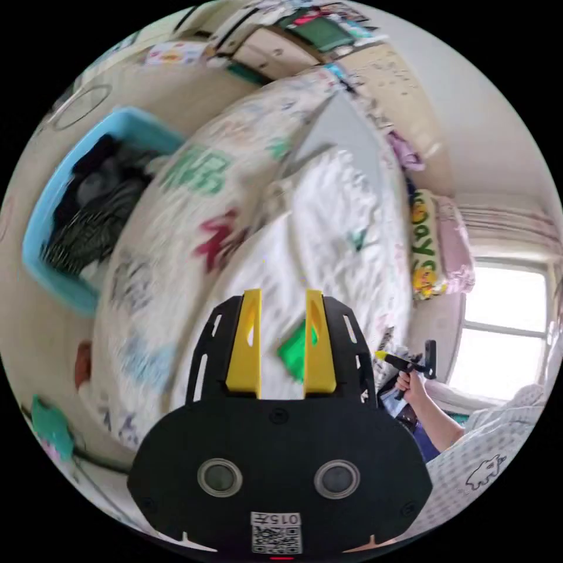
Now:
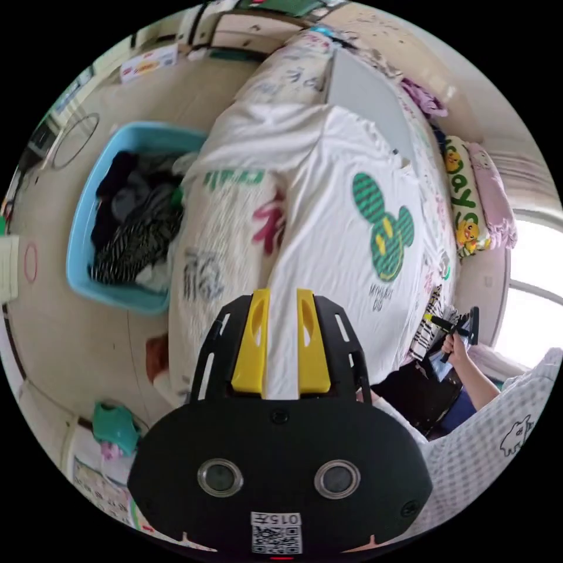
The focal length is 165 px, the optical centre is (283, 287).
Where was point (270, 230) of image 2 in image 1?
[214, 246]
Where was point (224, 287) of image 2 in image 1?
[151, 299]
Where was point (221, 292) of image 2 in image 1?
[147, 304]
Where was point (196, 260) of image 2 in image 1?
[129, 262]
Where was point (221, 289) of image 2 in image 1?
[147, 300]
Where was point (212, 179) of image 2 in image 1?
[169, 181]
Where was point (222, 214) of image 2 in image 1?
[168, 218]
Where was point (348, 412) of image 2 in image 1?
on the gripper
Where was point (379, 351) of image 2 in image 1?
hidden
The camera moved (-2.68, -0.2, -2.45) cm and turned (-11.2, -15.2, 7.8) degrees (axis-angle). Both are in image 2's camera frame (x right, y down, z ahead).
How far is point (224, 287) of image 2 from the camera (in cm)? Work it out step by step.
Match in image 1: (151, 299)
Lens distortion: too large to triangulate
Depth by eye: about 22.0 cm
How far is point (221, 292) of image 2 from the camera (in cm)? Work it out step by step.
Match in image 1: (147, 304)
Lens distortion: too large to triangulate
Depth by eye: about 21.9 cm
